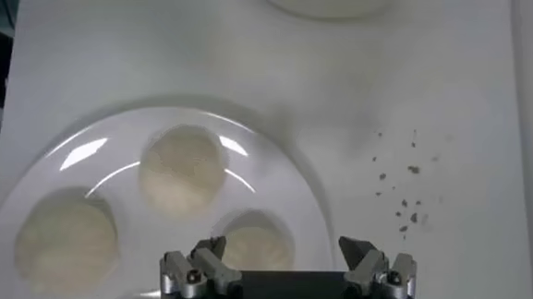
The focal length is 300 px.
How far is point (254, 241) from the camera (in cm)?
32.0
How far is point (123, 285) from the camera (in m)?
0.30
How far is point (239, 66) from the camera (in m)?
0.35
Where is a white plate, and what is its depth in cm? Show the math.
Location: (92, 162)
Edge pixels: (102, 120), (153, 290)
Size in the image = sqrt((153 - 102)^2 + (290 - 120)^2) = 177 px
Real size ≈ 17.6 cm
Depth = focal length * real size / size in the image = 300 * 17.6 / 177 = 29.8 cm
